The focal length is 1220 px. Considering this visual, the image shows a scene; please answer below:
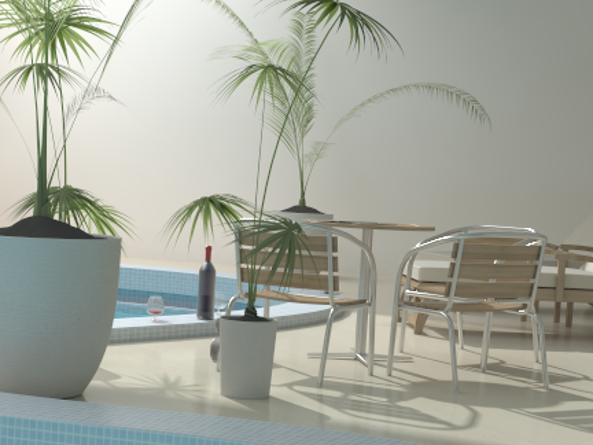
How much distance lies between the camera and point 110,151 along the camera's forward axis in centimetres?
1382

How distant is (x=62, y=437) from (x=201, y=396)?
1.13 meters

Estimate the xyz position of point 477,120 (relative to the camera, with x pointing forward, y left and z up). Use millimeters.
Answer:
(12651, -1850, 1044)

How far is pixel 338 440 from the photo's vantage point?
3.91 meters

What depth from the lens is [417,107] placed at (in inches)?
505

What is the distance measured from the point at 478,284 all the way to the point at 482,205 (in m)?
7.07

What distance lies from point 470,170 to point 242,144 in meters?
2.50

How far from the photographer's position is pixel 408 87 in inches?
457

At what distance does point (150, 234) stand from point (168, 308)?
2.86m

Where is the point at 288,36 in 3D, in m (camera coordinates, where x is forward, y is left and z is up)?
(13.21, 0.09, 1.99)

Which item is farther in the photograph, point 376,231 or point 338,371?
point 376,231

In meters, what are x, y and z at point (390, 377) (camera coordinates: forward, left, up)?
(5.87, -0.45, -0.75)

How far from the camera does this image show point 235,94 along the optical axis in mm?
13387

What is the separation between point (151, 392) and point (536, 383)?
1.97 meters

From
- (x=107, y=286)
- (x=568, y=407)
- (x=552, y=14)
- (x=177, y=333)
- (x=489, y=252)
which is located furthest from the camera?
(x=552, y=14)

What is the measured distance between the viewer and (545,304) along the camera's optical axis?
10.6m

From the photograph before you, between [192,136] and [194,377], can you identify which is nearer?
[194,377]

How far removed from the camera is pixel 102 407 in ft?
13.9

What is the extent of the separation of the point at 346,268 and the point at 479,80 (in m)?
2.40

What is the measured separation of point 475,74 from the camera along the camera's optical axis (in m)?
12.7

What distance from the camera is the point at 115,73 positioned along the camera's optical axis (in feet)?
45.2

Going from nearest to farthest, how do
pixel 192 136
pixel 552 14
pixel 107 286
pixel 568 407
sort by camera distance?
pixel 107 286 → pixel 568 407 → pixel 552 14 → pixel 192 136
